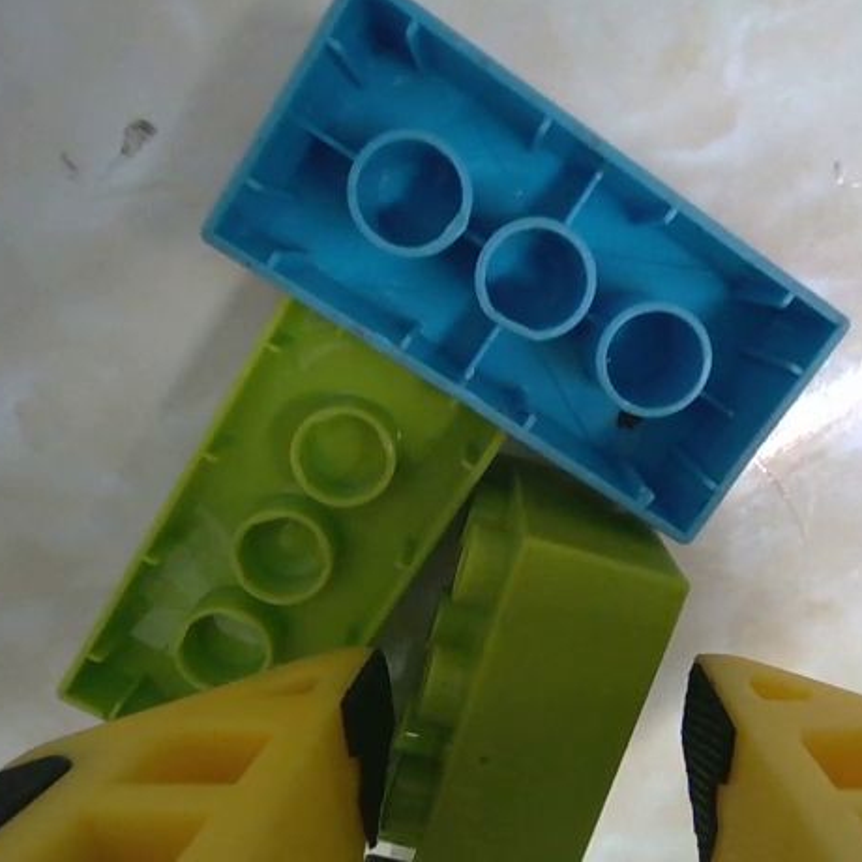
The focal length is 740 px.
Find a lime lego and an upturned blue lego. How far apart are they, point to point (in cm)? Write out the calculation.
Lime lego: pixel (553, 666), depth ≈ 8.2 cm
Upturned blue lego: pixel (527, 282), depth ≈ 9.1 cm
Offset across the image ≈ 4.4 cm
Depth offset = 9.1 - 8.2 = 0.9 cm
Distance = sqrt(offset across the image^2 + depth offset^2) = sqrt(4.4^2 + 0.9^2) = 4.5 cm
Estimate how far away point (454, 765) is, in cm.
8.3
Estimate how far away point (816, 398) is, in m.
0.106
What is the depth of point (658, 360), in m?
0.094
